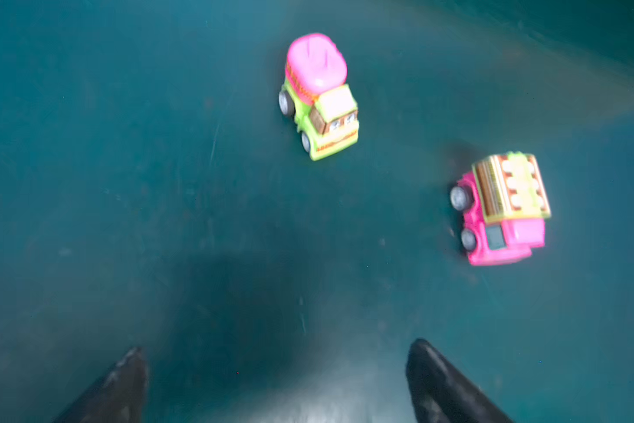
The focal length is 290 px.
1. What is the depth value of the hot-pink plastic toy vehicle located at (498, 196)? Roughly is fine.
142 mm
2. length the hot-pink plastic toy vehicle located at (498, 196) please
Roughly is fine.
54 mm
